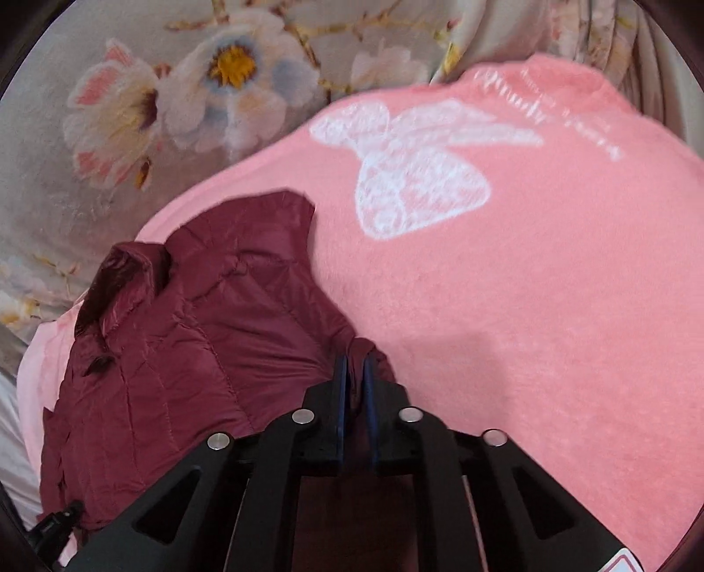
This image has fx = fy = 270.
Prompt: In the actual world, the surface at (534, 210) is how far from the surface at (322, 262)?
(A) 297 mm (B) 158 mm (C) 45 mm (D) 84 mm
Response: (B) 158 mm

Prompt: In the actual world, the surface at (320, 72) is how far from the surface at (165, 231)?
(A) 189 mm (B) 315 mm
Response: (B) 315 mm

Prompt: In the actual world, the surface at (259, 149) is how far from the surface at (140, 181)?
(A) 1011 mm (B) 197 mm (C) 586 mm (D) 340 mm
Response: (B) 197 mm

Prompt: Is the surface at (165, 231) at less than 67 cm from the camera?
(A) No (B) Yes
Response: (B) Yes

